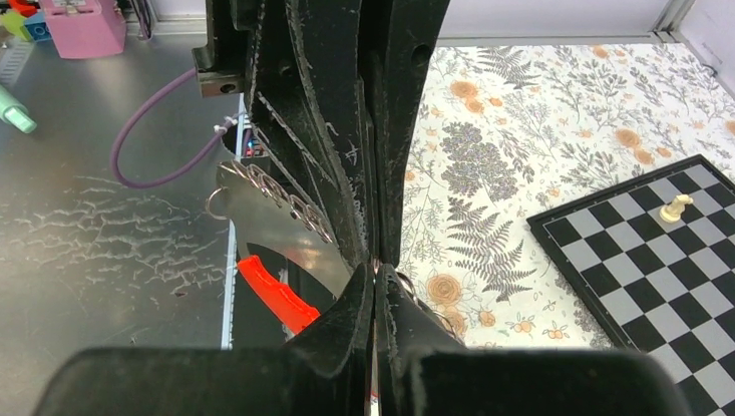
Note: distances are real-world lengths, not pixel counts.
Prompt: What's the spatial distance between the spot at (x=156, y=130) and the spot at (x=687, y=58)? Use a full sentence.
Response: The actual distance between the spot at (x=156, y=130) and the spot at (x=687, y=58) is close to 92.8 cm.

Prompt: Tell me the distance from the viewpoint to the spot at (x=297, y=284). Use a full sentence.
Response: Relative to the camera, the spot at (x=297, y=284) sits at a depth of 48.6 cm.

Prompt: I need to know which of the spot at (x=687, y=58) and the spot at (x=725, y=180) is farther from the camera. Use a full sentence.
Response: Between the spot at (x=687, y=58) and the spot at (x=725, y=180), the greater distance from the camera belongs to the spot at (x=687, y=58).

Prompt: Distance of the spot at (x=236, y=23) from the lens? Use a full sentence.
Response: Seen from the camera, the spot at (x=236, y=23) lies at a depth of 13.0 cm.

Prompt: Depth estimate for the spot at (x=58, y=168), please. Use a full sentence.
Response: The spot at (x=58, y=168) appears at a camera distance of 57.1 cm.

